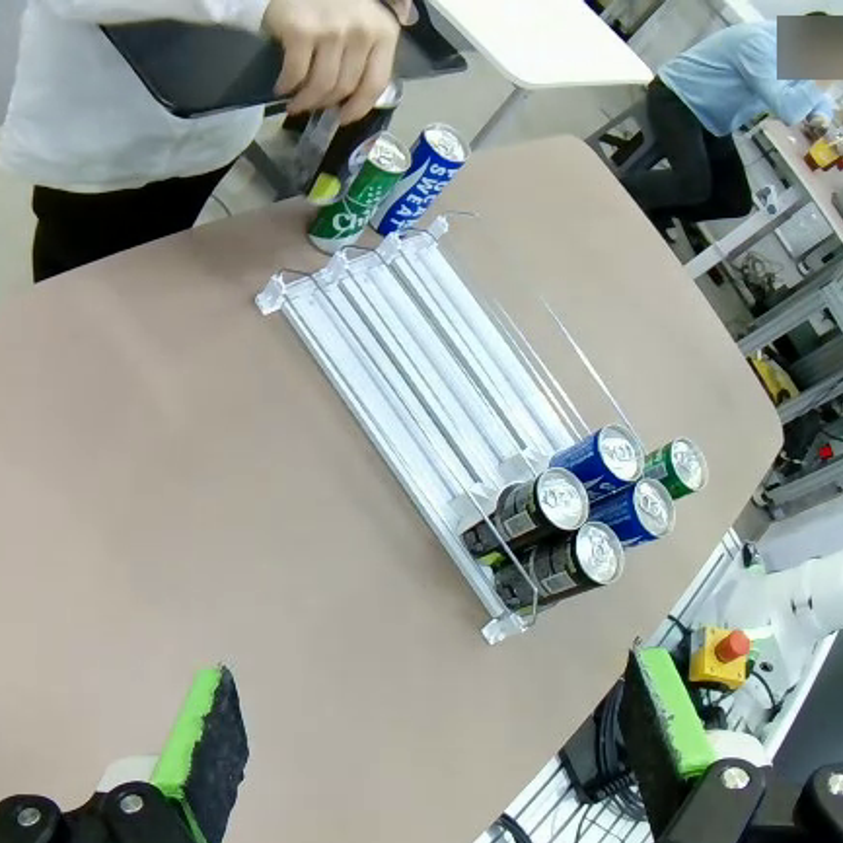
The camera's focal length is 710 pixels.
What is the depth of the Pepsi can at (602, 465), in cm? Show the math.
Physical size ≈ 4.9 cm
Edge pixels: (587, 438), (616, 489)
Size in the image = √((616 − 587)² + (489 − 438)²) = 59 px
Depth = focal length × physical size / size in the image = 710 × 4.9 / 59 = 59.0 cm
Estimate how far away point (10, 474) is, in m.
0.477
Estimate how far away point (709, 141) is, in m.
2.241
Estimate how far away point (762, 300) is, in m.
2.922
